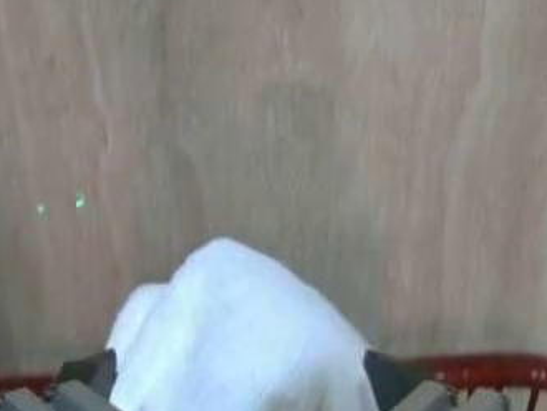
**Question:** What's the camera's distance to pixel (91,312)?
**Answer:** It's roughly 35 centimetres from the lens.

**Question:** What's the camera's distance to pixel (365,111)?
**Answer:** It's roughly 30 centimetres from the lens.

**Question:** What's the camera's distance to pixel (280,140)?
**Answer:** It's roughly 31 centimetres from the lens.

**Question:** What's the camera's distance to pixel (189,196)?
**Answer:** It's roughly 32 centimetres from the lens.

**Question:** What's the camera's distance to pixel (433,10)?
**Answer:** It's roughly 28 centimetres from the lens.

**Question:** What's the camera's distance to pixel (327,198)?
**Answer:** It's roughly 32 centimetres from the lens.

**Question:** How far off is pixel (357,290) from whoever took this picture?
**Answer:** Depth: 36 centimetres.

